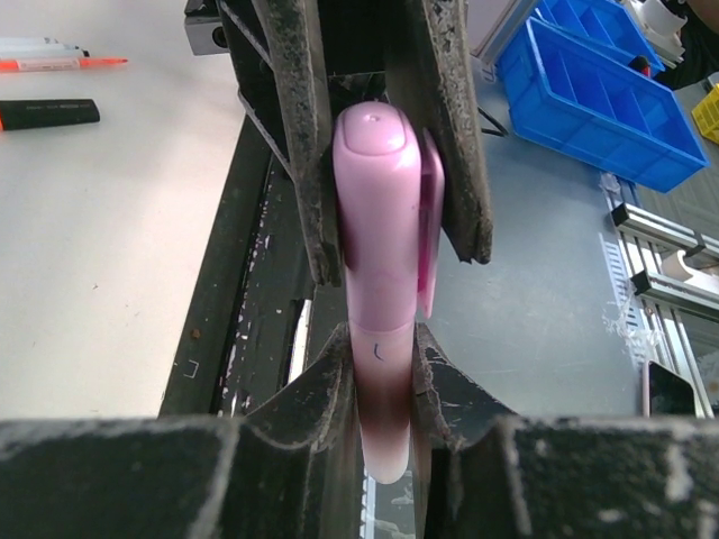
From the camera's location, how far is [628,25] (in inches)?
37.82

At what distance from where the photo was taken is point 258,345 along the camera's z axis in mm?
405

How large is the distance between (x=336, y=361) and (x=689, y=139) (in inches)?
36.32

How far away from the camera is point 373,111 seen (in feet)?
0.301

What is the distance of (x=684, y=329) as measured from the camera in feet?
2.134

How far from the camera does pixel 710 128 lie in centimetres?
327.5

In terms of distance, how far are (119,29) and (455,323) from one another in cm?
47.0

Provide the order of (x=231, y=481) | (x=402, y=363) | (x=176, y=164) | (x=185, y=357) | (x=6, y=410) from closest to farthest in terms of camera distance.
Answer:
(x=231, y=481)
(x=402, y=363)
(x=6, y=410)
(x=185, y=357)
(x=176, y=164)

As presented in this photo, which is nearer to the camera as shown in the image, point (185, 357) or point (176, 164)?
point (185, 357)

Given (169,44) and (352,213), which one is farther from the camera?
(169,44)

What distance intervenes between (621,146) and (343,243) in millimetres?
769

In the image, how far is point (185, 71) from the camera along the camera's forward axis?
530mm

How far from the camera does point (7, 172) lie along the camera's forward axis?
401 millimetres

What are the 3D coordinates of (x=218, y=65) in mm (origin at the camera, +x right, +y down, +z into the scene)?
(-158, -230, 554)

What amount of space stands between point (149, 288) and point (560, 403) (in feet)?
1.353

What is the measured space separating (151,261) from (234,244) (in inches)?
2.81

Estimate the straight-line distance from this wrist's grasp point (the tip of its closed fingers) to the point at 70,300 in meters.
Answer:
0.314

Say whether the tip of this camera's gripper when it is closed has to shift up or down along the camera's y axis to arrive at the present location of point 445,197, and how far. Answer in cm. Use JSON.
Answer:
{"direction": "up", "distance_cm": 3.3}

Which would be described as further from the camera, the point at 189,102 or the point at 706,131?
the point at 706,131

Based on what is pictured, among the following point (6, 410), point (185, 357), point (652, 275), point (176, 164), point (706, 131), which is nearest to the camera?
point (6, 410)

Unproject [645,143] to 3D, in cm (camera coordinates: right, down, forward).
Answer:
(44.2, -19.5, 71.5)

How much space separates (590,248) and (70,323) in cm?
61.2

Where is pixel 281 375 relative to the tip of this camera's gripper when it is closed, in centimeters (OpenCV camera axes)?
(-7.1, 6.8, 24.9)

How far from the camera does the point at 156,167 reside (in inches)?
17.95

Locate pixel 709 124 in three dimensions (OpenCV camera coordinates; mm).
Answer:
(2514, -1046, 3286)

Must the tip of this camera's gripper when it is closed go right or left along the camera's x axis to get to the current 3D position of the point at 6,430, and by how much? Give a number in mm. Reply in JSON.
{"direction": "left", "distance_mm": 34}

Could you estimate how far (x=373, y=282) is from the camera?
0.335 feet
